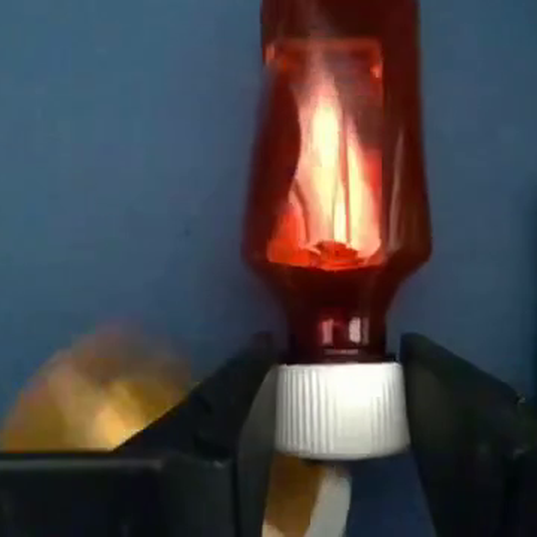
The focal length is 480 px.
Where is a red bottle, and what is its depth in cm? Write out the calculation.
Pixel: (337, 240)
Edges: (245, 229), (430, 229)
Apparent size = 430 - 245 = 185 px
Real size ≈ 3.8 cm
Depth = focal length × real size / apparent size = 480 × 3.8 / 185 = 9.9 cm
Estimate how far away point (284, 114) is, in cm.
9.8
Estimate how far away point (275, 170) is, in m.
0.10
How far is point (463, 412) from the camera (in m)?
0.07
